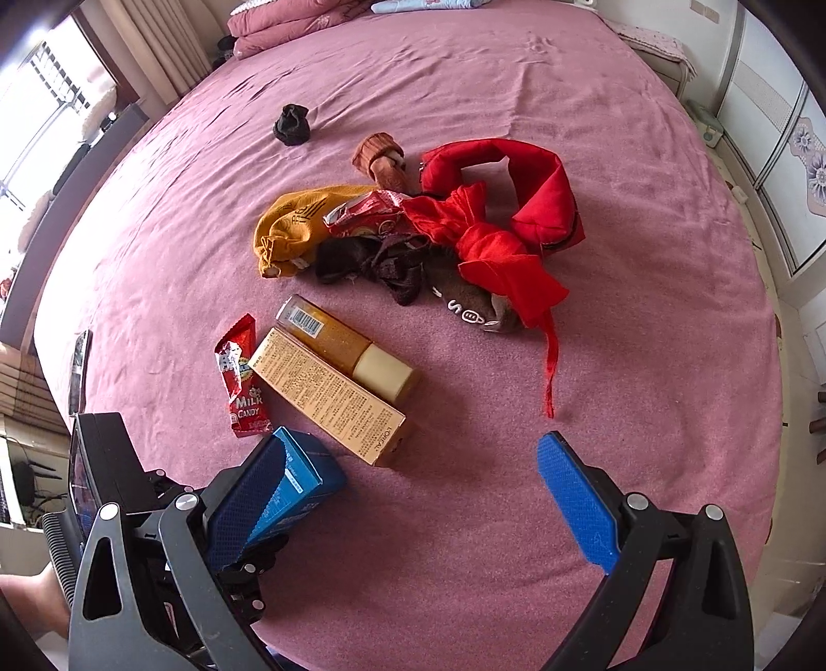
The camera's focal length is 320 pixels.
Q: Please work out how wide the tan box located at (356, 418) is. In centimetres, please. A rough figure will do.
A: Approximately 4 centimetres.
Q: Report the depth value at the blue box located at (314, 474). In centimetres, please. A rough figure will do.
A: It's roughly 17 centimetres from the lens.
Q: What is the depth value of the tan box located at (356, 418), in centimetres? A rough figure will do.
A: 18 centimetres or so.
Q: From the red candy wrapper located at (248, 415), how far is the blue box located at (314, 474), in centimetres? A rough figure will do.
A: roughly 9 centimetres
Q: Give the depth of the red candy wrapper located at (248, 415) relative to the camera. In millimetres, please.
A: The depth is 213 millimetres.
